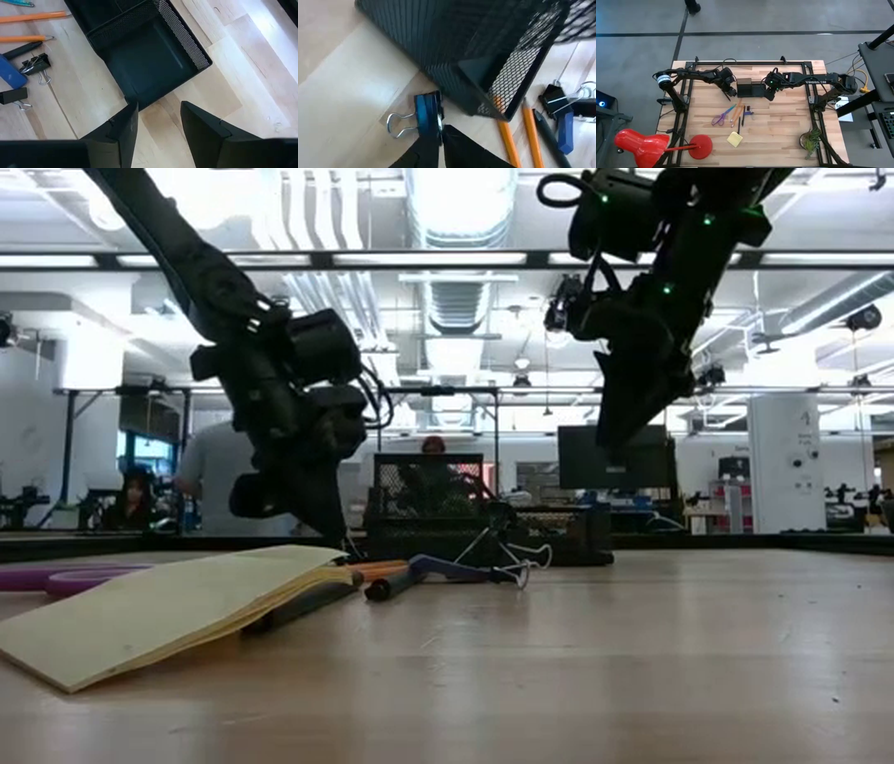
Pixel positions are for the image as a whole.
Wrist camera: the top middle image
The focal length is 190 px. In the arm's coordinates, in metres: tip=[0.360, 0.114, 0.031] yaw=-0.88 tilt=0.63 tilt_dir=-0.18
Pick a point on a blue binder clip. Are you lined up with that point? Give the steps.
Blue binder clip: at (427, 114)
Going straight down, the gripper lands at: (422, 128)
Offset right in the picture ~ -0.002 m
Offset up in the picture ~ 0.010 m
Picture right, in the arm's axes = (cos(yaw), sin(yaw)) = (cos(-0.88), sin(-0.88)) = (0.637, -0.771)
Picture up, in the arm's axes = (-sin(yaw), cos(yaw)) = (0.771, 0.637)
Move = offset right * picture right + offset up * picture up = -0.002 * (0.637, -0.771) + 0.010 * (0.771, 0.637) = (0.006, 0.008) m
New position = tip + move = (0.360, 0.114) + (0.006, 0.008) = (0.366, 0.122) m
Distance to move = sqrt(0.006**2 + 0.008**2) = 0.010 m
Lined up (within 0.02 m)? 0.010 < 0.02, so yes
